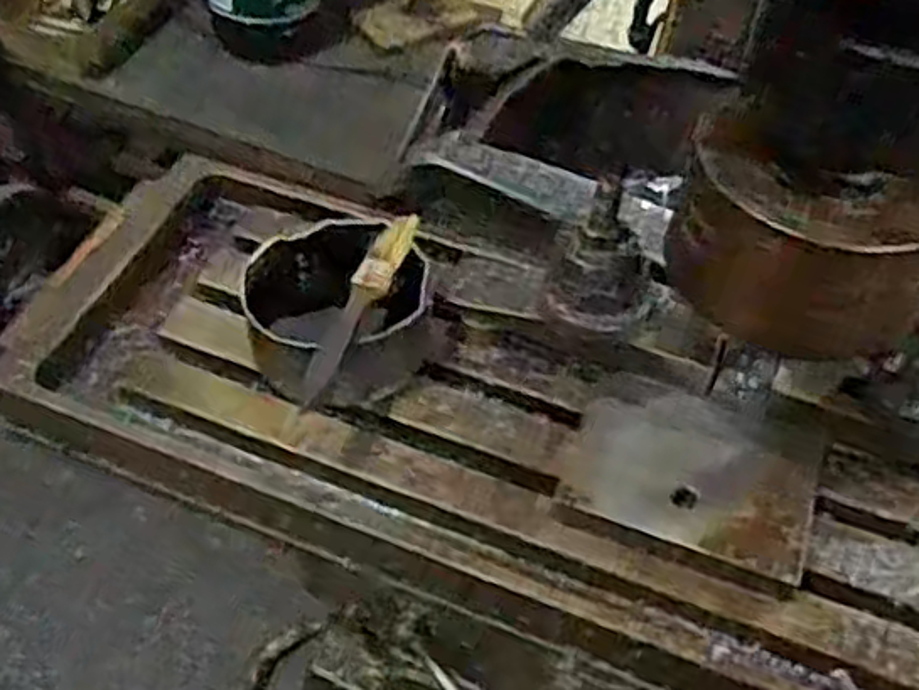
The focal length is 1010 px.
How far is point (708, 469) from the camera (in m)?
0.54
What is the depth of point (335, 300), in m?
0.57
